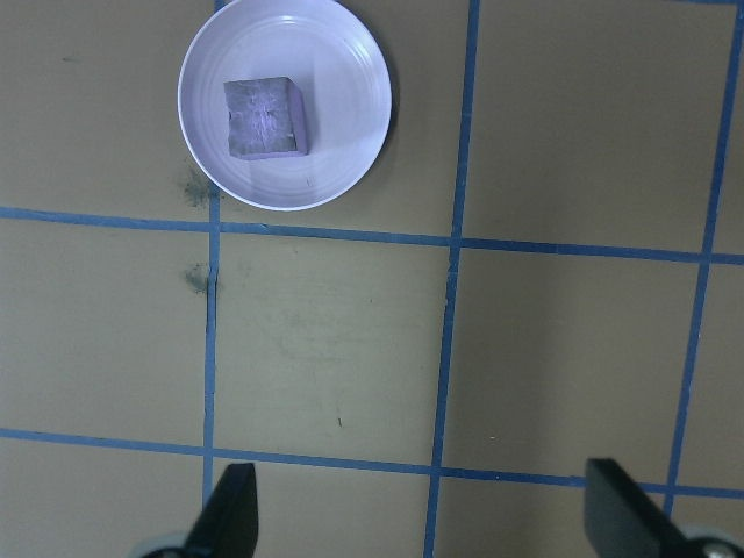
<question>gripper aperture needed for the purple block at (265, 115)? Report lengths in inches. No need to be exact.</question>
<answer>3 inches</answer>
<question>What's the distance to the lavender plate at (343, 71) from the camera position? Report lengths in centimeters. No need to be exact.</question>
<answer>51 centimeters</answer>
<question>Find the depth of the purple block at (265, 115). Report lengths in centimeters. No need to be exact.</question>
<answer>46 centimeters</answer>
